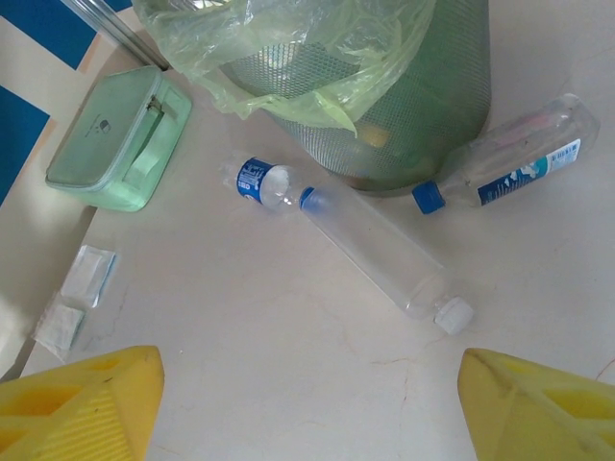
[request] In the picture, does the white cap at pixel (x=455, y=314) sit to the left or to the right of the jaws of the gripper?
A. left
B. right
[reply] B. right
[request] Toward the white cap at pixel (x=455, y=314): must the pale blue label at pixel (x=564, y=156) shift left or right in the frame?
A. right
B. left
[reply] B. left
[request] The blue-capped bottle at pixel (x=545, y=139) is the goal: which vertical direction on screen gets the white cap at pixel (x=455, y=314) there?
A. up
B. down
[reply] A. up
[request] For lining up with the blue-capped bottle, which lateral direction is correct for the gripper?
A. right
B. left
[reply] A. right
